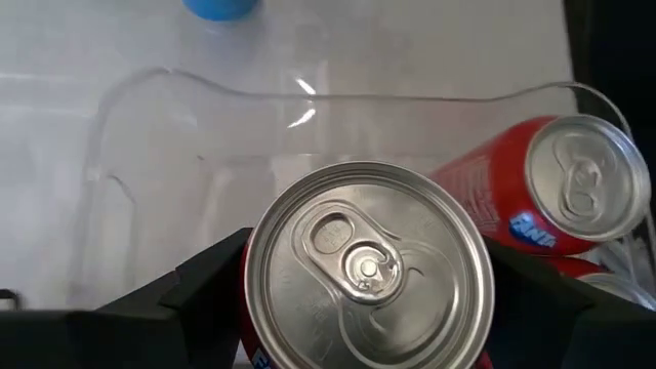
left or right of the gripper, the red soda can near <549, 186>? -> Hmm, right.
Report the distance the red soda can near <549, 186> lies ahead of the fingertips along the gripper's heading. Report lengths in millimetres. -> Still 40 mm.
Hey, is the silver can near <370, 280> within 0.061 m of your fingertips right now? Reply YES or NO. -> YES
